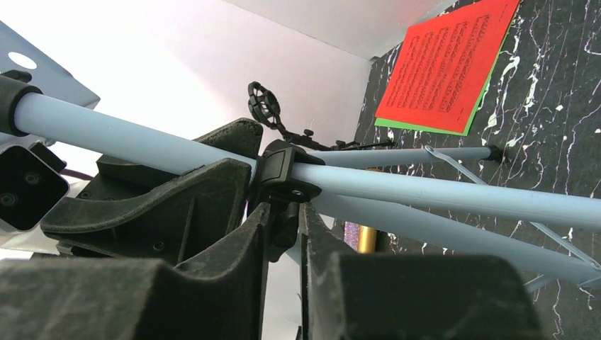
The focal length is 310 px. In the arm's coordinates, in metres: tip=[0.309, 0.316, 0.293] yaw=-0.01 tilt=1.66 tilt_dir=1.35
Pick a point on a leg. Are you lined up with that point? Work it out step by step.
Leg: pixel (397, 219)
Spot straight below the gripper: (284, 209)
Gap right in the image ≈ -0.002 m
Gap up in the image ≈ 0.021 m, after correcting for the viewing angle (in raw pixels, the point is below the landing spot)
Image right, in the arm's axes = (cos(yaw), sin(yaw)) = (cos(-0.01), sin(-0.01)) = (1.000, -0.010)
Image up, in the arm's axes = (-sin(yaw), cos(yaw)) = (0.010, 1.000)
Move = gap right × image right + gap up × image up = -0.002 × (1.000, -0.010) + 0.021 × (0.010, 1.000) = (-0.002, 0.021) m
Goal = tip + move = (0.309, 0.316) + (-0.002, 0.021) = (0.307, 0.337) m
Length of the move = √((-0.002)² + 0.021²) = 0.021 m
Lined up (within 0.02 m)? 0.021 ≥ 0.02, so no
